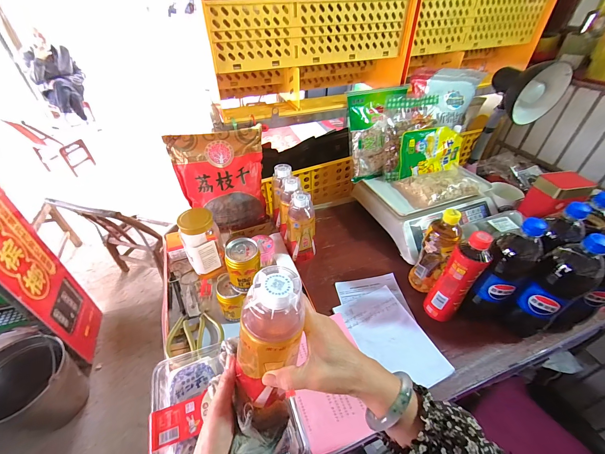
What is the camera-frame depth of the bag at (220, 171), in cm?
67.6
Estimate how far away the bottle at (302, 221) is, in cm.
63.7
